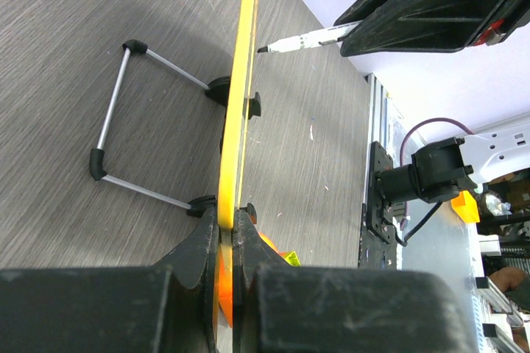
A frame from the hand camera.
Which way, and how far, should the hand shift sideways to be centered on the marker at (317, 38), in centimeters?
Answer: right by 5.9cm
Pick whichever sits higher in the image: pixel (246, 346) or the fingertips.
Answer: the fingertips
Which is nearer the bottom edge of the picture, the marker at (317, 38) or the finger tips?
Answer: the finger tips
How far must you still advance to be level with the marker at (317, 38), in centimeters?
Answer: approximately 11.6cm
